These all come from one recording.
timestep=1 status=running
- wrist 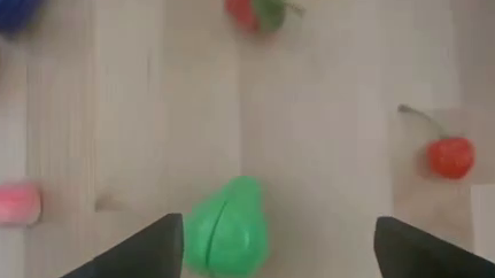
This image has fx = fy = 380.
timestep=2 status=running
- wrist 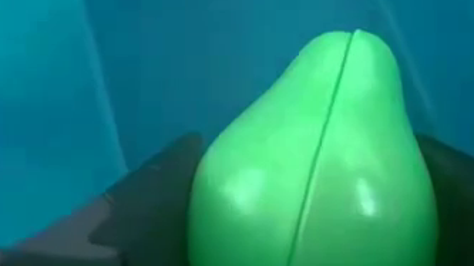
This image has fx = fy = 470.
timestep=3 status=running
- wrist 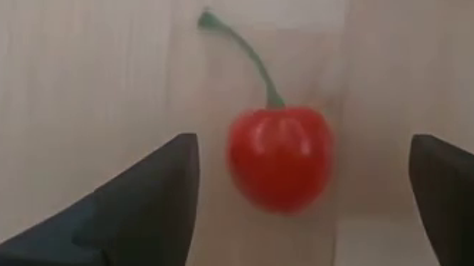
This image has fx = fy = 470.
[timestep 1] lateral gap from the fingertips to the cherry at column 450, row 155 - Right by 10.9 cm
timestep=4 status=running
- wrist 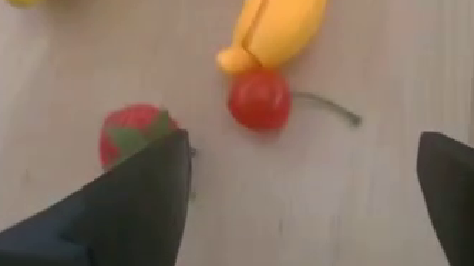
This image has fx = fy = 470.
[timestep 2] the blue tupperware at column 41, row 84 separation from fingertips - 8.7 cm
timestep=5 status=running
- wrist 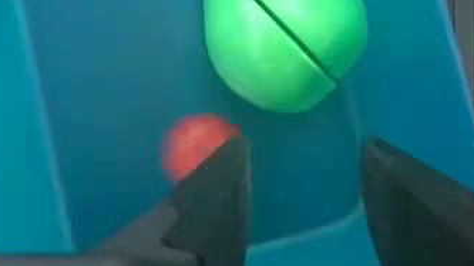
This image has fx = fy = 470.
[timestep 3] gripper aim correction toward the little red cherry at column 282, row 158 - Left by 0.4 cm, up by 0.2 cm
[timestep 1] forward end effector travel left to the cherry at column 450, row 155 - 11.2 cm
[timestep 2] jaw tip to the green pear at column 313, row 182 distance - 3.2 cm
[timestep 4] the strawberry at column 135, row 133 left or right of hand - Left
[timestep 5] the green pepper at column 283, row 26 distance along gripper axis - 2.8 cm
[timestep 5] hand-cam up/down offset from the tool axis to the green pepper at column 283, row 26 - Up by 2.5 cm
